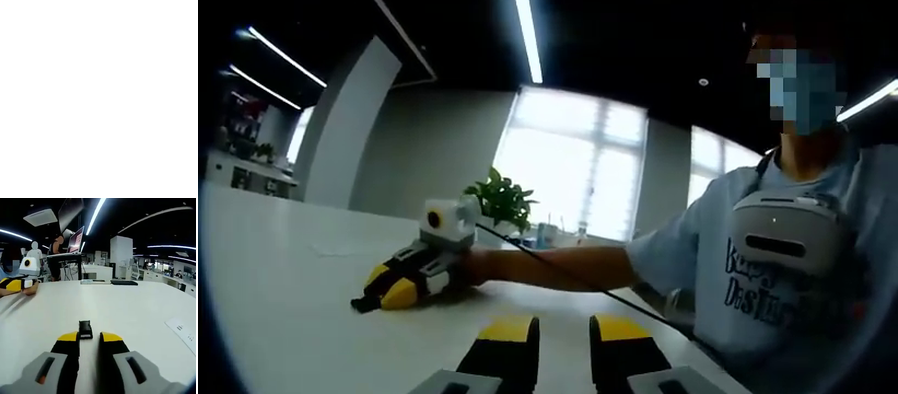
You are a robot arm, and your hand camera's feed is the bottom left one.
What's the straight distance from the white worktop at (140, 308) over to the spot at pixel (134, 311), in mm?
About 28 mm.
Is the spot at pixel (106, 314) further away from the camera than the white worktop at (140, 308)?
Nope.
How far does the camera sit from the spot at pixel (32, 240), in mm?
About 3054 mm.
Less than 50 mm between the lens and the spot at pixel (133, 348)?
Nope.
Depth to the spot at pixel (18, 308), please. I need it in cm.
About 16.2 cm.
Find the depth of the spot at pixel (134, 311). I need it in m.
About 0.187 m.
